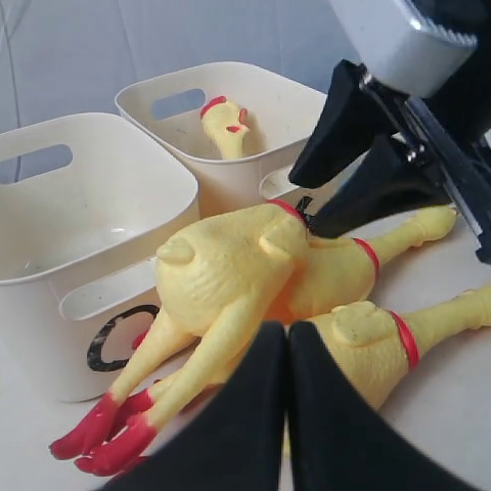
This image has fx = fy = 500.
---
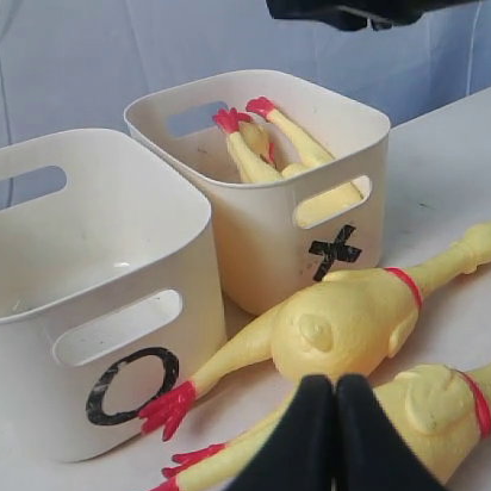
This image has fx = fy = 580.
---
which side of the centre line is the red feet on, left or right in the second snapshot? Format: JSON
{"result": "left"}
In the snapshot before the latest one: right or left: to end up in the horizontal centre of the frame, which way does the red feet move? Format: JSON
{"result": "right"}
